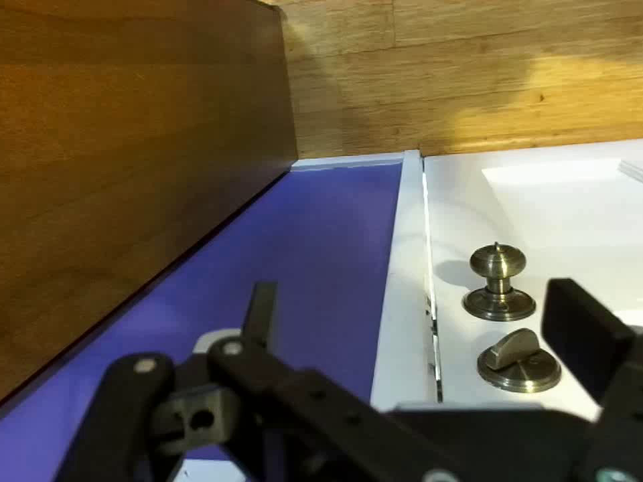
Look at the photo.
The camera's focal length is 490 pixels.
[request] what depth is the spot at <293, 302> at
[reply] ~55.8 cm.
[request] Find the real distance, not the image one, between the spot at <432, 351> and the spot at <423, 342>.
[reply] ~1.7 cm.
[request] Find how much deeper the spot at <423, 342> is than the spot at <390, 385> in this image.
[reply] ~5.8 cm.
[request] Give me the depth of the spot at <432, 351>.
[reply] ~43.0 cm.
